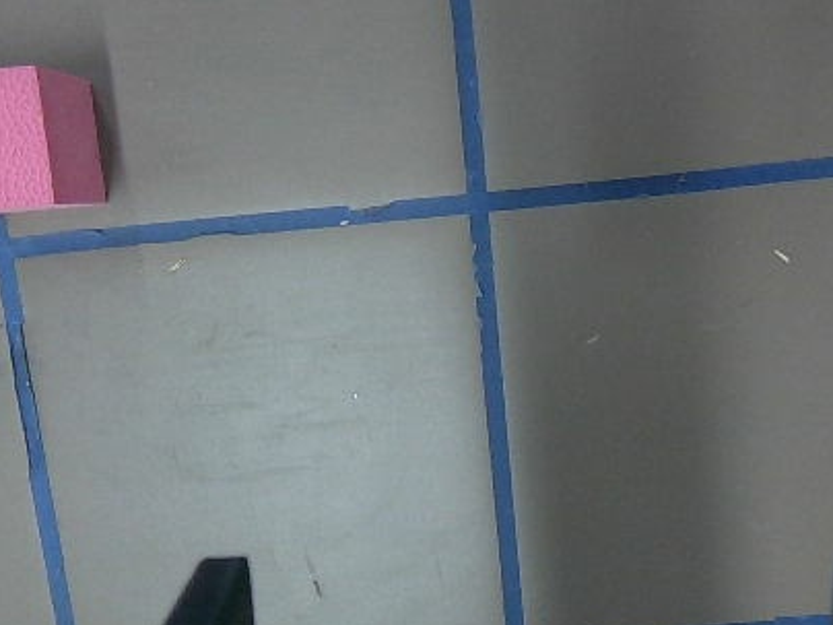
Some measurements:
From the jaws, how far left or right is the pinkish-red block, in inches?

8.6 inches to the left.

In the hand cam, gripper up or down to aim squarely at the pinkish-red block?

Up.

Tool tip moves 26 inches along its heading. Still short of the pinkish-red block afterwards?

no

